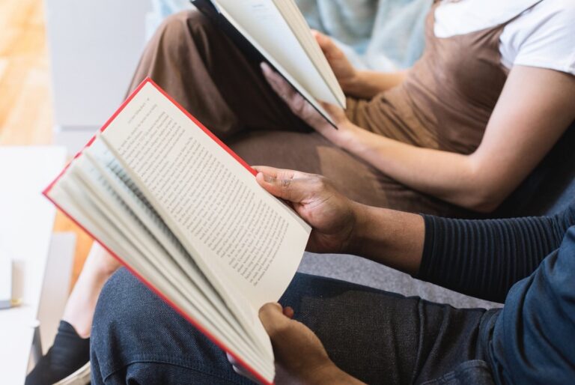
Need the book page located at column 209, row 199's length.
Answer: close to 20.0 cm
What depth does the camera see the book page located at column 209, row 199 at?
Answer: Approximately 80.0 cm.
